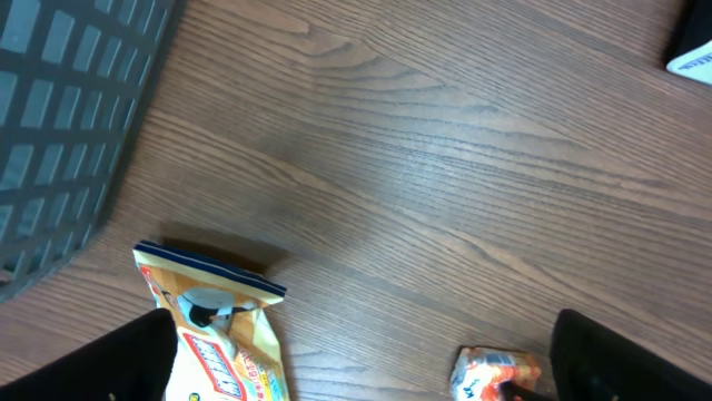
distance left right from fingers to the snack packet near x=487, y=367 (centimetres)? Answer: For the snack packet near x=487, y=367: 12.4 cm to the right.
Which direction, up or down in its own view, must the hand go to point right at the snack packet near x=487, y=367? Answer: Down in the wrist-cam view.
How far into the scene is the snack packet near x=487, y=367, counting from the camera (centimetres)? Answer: Somewhere near 34.0 cm.
